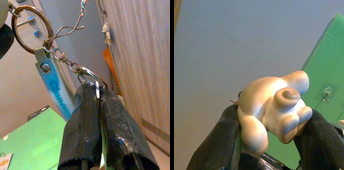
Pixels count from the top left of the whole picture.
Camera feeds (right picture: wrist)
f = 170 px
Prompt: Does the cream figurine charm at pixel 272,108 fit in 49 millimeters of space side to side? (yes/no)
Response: yes

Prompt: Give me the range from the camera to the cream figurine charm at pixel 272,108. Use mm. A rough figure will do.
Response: 80 millimeters

